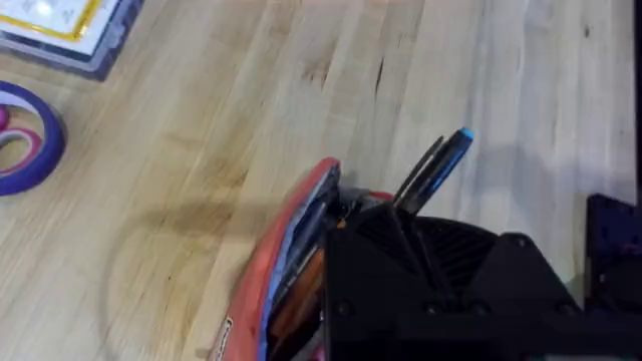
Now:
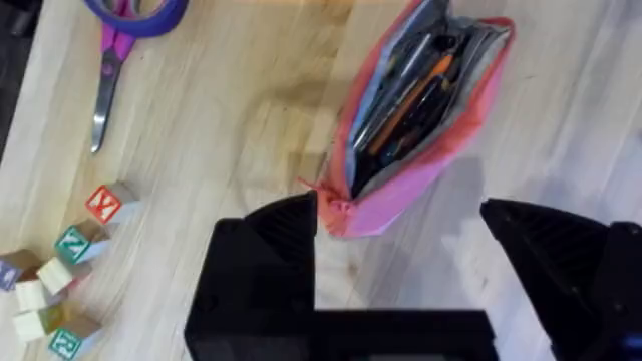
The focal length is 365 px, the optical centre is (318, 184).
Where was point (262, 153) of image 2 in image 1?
[136, 335]
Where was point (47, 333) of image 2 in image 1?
out of view
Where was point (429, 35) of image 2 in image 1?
[324, 204]
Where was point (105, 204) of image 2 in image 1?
out of view
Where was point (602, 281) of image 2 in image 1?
on the gripper
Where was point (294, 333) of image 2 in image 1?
on the gripper
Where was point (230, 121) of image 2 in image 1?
[96, 296]
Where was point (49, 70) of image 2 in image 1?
out of view
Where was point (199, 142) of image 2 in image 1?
[48, 327]
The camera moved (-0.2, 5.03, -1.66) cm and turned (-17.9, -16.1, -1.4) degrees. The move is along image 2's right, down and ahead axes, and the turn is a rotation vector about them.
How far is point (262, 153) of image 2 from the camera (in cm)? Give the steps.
In image 1: (136, 335)
Lens distortion: small
Without the rotation = (136, 335) rotated by (17.9, 16.1, 1.4) degrees = (258, 203)
Shift in y = 203 − 153 = 50 px
Pixels from centre = 203 − 184 = 19 px
Depth = (focal length × move down − pixels from centre × move ahead) / shift = (365 × 5.03 − 19 × (-1.66)) / 50 = (1835.95 − (-31.54)) / 50 = 1867.49 / 50 = 37.3 cm
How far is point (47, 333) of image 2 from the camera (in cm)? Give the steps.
In image 1: out of view, so can't triangulate
Depth by eye ≈ 37.7 cm
